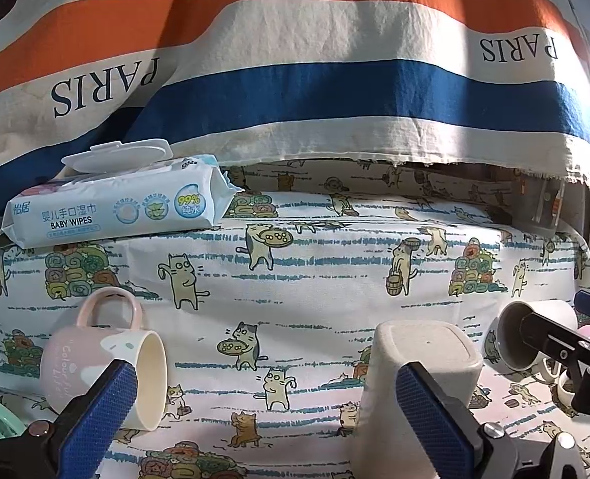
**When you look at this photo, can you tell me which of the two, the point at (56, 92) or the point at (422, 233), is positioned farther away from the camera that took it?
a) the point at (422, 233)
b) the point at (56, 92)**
a

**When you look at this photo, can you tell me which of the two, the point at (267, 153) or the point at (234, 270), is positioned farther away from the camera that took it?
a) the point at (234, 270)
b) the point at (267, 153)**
b

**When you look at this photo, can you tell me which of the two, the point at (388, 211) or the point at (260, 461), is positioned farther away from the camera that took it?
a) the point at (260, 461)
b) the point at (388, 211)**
b

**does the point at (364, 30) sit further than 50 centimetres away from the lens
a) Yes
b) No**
b

